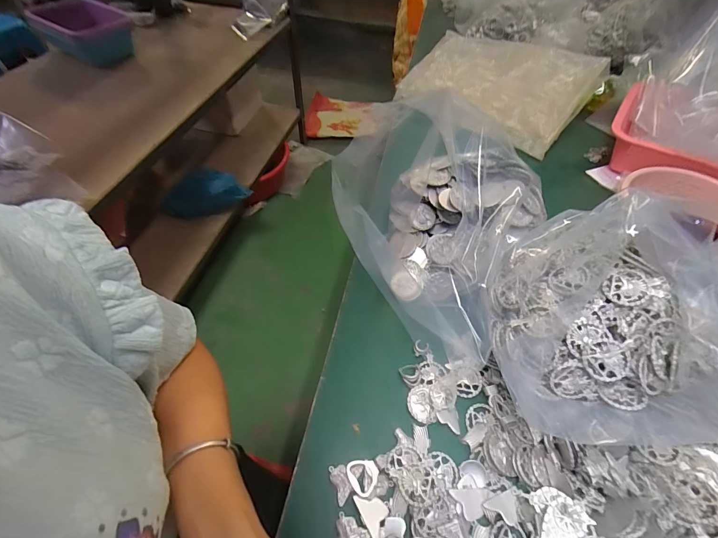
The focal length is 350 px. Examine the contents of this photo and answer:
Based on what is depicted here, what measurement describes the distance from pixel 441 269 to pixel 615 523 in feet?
0.914

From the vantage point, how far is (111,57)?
1058 millimetres

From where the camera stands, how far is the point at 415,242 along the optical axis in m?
0.477

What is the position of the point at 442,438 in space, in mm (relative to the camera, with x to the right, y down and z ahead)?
(82, 166, 351)

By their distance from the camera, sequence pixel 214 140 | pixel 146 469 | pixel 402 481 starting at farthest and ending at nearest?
pixel 214 140
pixel 402 481
pixel 146 469

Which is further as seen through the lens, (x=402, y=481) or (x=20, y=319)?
(x=402, y=481)

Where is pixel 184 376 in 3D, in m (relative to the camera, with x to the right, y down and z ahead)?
(-0.167, 0.103, 0.340)

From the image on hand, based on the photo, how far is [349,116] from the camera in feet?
5.689

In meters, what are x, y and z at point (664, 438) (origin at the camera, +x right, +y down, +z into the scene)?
(0.265, 0.147, 0.313)

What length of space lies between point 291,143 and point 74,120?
3.043 feet

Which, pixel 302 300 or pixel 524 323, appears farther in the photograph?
pixel 302 300

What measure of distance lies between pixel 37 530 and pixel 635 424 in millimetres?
425

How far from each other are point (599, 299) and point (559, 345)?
0.056 metres

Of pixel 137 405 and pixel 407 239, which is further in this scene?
pixel 407 239

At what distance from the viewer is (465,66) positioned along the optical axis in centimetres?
74.3

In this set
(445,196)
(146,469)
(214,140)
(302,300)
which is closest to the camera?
(146,469)

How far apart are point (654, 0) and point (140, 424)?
1.117 meters

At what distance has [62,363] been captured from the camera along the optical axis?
0.196m

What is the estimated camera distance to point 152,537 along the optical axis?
0.217m

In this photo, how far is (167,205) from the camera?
1.242 meters

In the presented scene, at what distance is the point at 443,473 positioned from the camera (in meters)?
0.330

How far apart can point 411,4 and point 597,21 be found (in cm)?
60.1

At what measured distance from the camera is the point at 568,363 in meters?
0.308
